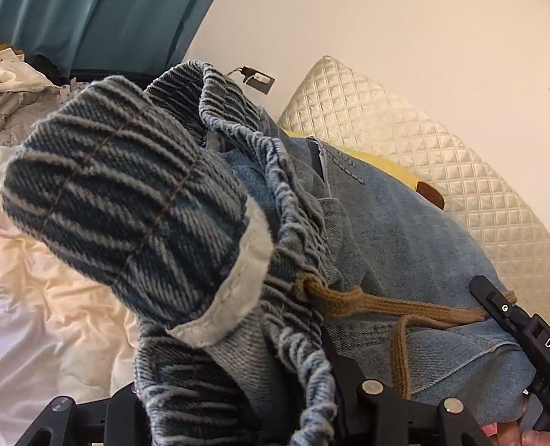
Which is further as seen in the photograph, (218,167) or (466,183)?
(466,183)

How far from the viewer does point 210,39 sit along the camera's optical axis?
1331 mm

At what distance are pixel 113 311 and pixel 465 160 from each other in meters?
0.92

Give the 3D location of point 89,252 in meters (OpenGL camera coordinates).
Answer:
(-0.040, -0.005, -0.051)

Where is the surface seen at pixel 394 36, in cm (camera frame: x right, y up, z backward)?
(43.9, 69.5, -80.4)

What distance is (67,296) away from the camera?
28.0 centimetres

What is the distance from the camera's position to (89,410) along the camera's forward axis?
0.05 metres

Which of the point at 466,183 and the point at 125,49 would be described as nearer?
the point at 466,183

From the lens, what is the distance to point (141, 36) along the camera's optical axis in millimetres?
1149

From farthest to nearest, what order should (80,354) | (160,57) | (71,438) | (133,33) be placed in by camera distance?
(160,57) → (133,33) → (80,354) → (71,438)

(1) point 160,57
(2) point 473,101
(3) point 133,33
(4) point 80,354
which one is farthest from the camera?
(1) point 160,57

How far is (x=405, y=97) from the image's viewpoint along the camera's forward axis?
82.7 cm

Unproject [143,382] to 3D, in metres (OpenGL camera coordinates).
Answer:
(-0.033, -0.040, -0.058)

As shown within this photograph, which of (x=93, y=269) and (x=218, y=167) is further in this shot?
(x=218, y=167)

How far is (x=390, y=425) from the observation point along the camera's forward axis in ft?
0.17

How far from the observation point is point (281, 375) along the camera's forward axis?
6.8cm

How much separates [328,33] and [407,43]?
32.5 cm

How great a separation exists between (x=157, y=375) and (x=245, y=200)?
0.169 ft

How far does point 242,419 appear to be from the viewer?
6.5 centimetres

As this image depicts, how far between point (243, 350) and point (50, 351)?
0.31 meters

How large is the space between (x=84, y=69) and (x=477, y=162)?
1663 millimetres

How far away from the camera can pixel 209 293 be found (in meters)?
0.06
